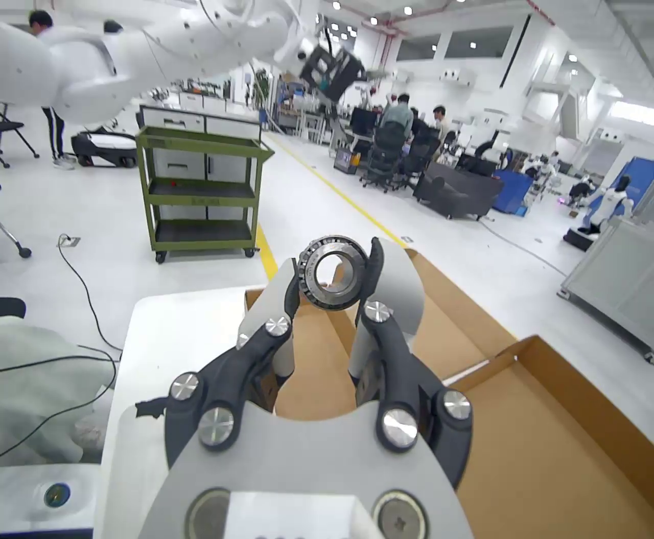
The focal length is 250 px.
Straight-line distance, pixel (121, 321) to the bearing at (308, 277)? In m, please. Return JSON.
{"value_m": 1.49}
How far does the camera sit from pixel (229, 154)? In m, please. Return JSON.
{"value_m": 1.36}
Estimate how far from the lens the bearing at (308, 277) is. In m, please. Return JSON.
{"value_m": 0.13}
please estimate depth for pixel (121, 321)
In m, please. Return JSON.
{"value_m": 1.20}
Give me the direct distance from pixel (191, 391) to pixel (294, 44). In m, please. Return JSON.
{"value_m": 0.51}
